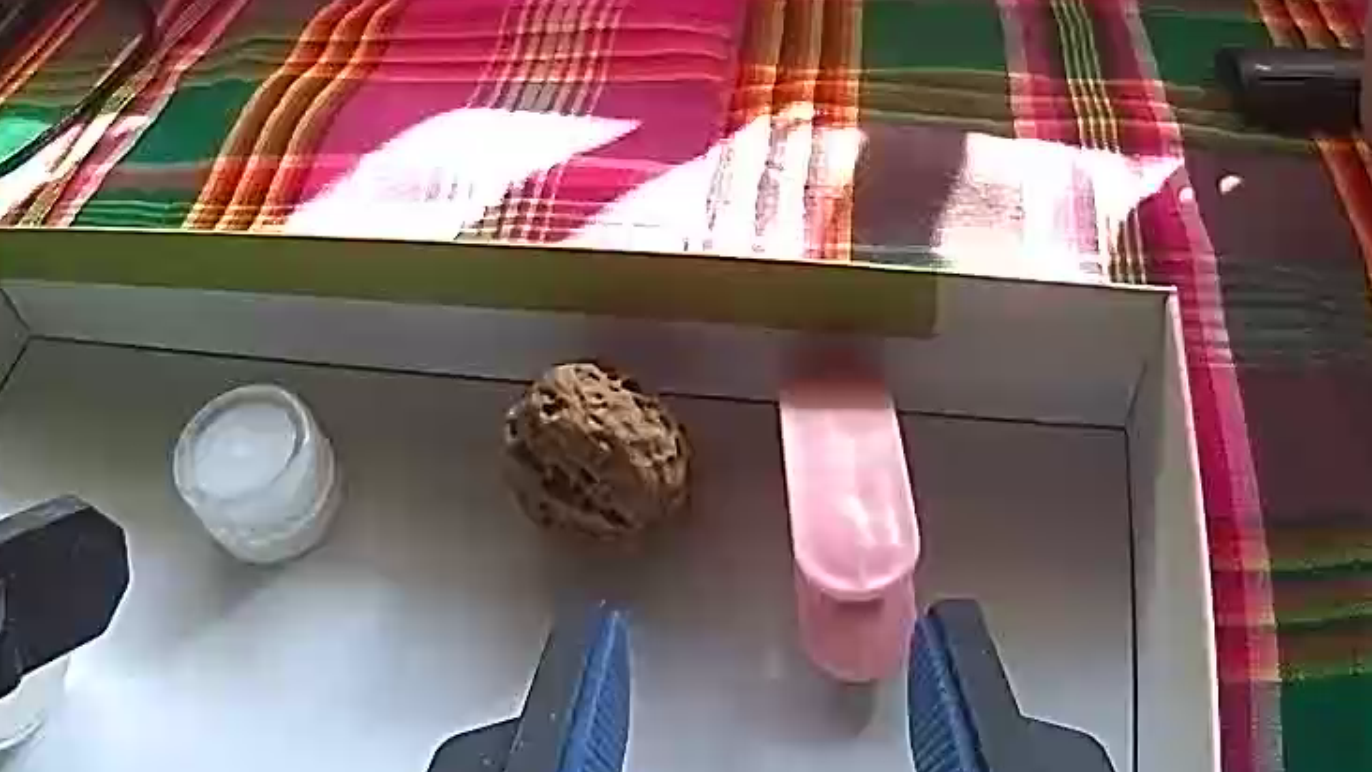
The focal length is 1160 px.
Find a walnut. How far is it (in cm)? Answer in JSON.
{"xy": [598, 450], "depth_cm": 16.8}
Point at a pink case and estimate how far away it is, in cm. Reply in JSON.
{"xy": [851, 516], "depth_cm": 16.0}
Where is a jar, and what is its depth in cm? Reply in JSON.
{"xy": [255, 473], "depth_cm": 17.9}
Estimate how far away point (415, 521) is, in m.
0.192
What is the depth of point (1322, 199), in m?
0.237
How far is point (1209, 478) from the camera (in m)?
0.190
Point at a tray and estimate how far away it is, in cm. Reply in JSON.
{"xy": [1161, 591], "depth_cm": 15.8}
